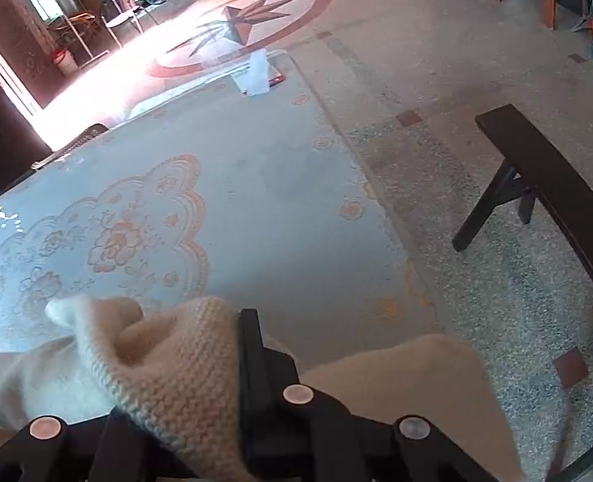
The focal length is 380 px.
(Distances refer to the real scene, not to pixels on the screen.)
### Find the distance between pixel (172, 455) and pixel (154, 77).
12.2 feet.

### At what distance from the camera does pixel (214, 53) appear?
10.0 feet.

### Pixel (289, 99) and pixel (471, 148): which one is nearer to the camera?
Pixel (289, 99).

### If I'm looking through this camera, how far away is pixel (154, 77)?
10.4 feet.

